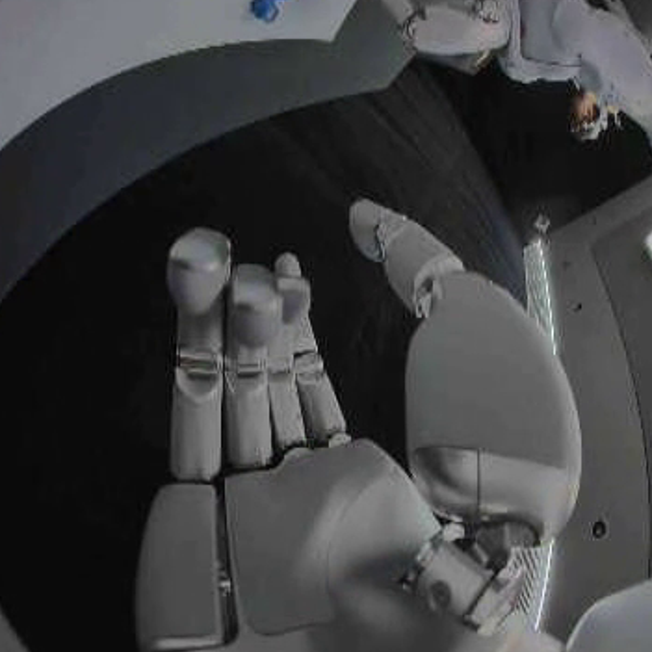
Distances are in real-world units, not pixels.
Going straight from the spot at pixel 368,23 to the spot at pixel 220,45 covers 28.2 centimetres.
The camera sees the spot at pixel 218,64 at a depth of 18.8 centimetres.
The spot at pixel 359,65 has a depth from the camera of 41.0 centimetres.
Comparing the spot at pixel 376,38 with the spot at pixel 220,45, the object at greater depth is the spot at pixel 376,38.
